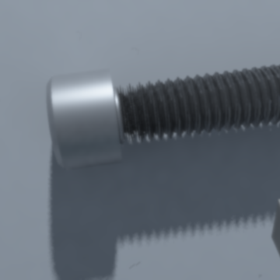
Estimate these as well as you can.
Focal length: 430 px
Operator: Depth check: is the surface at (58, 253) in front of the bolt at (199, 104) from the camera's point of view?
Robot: No.
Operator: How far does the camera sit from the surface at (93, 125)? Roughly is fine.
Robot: Looks like 13 cm.
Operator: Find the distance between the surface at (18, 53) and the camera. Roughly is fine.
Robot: Looks like 15 cm.
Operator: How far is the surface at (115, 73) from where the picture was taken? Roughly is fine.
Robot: 16 cm, roughly.
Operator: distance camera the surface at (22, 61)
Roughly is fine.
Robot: About 15 cm.
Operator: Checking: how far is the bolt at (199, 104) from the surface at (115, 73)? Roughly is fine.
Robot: Estimated: 4 cm.
